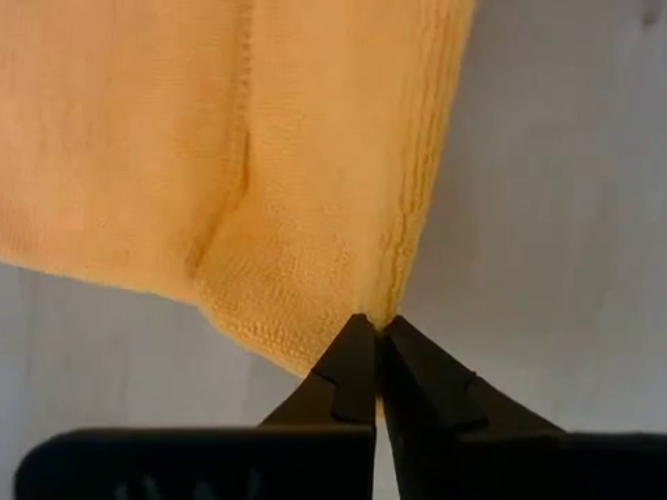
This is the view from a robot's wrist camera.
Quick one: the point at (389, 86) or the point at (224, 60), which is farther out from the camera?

Looks like the point at (224, 60).

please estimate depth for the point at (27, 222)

Somewhere near 0.164 m.

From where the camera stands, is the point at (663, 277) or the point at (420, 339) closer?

The point at (420, 339) is closer.

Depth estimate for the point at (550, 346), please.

0.134 m, roughly.

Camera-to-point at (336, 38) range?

Somewhere near 0.119 m.

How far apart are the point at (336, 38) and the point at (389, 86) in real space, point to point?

Around 0.021 m.

